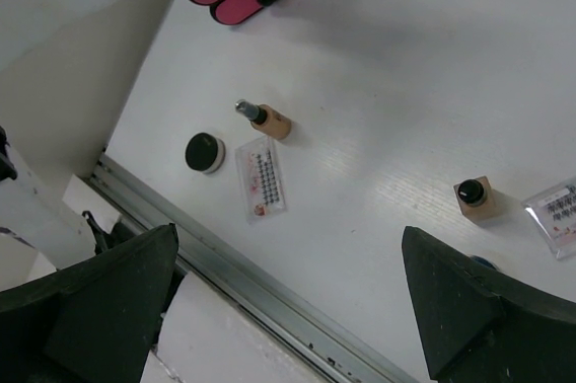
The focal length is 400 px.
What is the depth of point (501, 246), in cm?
41.4
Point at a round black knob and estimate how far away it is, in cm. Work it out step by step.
Position in the image: (471, 192)
Endpoints: (471, 179), (471, 205)
Size in pixels = 205 − 179 = 26 px
Physical size ≈ 2.3 cm
Distance from the camera = focal length × physical size ÷ size in pixels = 400 × 2.3 ÷ 26 = 35.4 cm
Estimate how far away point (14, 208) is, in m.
0.41
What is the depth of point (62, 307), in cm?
8.0
